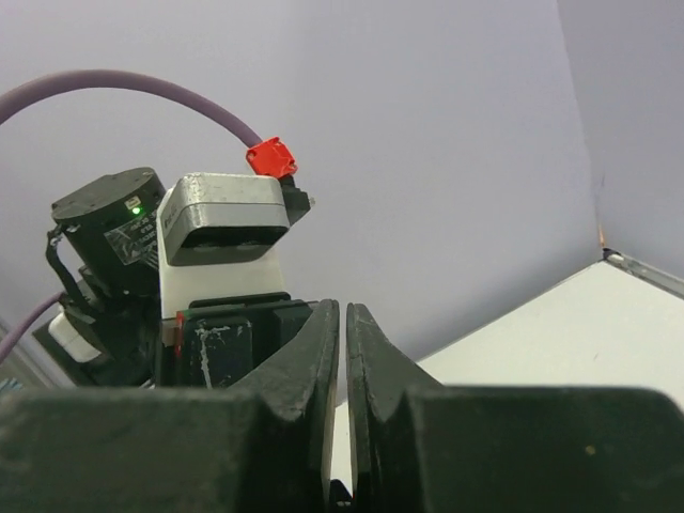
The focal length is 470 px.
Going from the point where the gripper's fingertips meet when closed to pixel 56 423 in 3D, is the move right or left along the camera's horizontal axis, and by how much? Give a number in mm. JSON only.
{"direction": "left", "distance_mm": 20}

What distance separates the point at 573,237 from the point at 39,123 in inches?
37.55

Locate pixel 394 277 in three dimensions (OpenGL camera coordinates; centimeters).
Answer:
(9.9, -3.9, -86.7)

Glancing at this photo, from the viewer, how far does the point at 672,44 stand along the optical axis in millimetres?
616

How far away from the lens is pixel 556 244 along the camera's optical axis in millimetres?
942

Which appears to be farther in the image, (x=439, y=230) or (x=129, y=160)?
(x=439, y=230)

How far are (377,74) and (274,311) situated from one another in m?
0.612

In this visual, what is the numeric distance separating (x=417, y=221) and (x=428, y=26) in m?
0.321

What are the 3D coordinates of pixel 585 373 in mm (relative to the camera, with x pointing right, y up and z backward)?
(385, -185, -723)

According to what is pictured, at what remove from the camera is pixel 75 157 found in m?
0.649

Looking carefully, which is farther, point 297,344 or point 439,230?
point 439,230

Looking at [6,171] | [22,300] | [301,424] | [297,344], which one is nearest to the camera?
[301,424]

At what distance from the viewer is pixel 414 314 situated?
90.7cm

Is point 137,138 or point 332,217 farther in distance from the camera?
point 332,217

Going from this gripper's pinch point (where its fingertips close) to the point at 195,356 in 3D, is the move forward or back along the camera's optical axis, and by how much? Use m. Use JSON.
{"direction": "forward", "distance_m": 0.039}

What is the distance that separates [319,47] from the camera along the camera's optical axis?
0.691m

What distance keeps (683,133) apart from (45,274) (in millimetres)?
966

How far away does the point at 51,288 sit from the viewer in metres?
0.698

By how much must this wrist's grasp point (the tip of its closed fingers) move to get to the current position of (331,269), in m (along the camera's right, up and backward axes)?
(-0.018, -0.006, -0.677)

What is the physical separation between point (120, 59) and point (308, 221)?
1.169 ft

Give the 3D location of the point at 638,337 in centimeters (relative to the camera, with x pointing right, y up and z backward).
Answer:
(48.4, -13.2, -74.0)

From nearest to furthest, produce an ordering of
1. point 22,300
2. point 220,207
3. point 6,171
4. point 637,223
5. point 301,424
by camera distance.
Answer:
1. point 301,424
2. point 220,207
3. point 6,171
4. point 22,300
5. point 637,223

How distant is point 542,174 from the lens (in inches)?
34.38

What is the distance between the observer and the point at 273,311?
0.208 meters

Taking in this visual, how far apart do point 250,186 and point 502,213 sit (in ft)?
2.555

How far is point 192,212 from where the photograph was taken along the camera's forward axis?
0.170 metres

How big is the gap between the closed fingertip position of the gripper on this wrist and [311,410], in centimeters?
7.4
